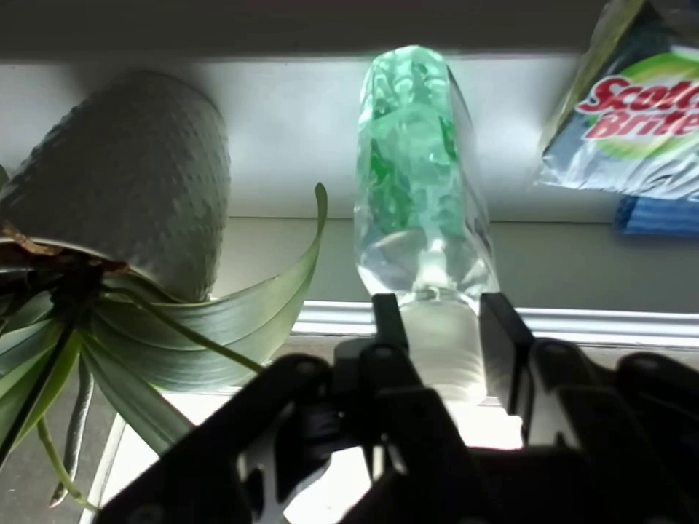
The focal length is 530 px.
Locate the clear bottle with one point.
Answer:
(411,172)

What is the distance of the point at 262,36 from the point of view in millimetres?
229

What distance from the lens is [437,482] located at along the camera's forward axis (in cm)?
7.7

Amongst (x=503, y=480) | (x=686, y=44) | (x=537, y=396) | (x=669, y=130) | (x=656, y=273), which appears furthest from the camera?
(x=656, y=273)

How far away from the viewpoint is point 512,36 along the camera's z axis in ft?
0.70

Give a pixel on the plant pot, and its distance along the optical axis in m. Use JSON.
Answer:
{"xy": [159, 167], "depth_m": 0.199}

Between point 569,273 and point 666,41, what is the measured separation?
123 mm

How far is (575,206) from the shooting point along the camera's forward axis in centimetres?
27.8

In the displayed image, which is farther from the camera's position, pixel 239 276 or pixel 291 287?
pixel 239 276

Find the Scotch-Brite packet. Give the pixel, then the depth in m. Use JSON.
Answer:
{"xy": [683, 124], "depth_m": 0.205}

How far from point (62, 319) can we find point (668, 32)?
9.03 inches

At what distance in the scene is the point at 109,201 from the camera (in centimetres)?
17.8

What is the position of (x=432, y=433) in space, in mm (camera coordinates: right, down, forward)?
(14, 29, 91)

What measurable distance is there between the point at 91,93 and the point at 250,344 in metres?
0.14

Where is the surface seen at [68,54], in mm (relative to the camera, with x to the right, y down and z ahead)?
(-123, -91, 234)

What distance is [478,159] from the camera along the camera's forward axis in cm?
25.5

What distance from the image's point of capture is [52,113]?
25.8cm

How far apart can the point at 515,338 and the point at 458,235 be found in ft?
0.16

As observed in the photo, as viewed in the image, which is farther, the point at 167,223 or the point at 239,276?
the point at 239,276

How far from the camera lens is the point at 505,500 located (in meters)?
0.08
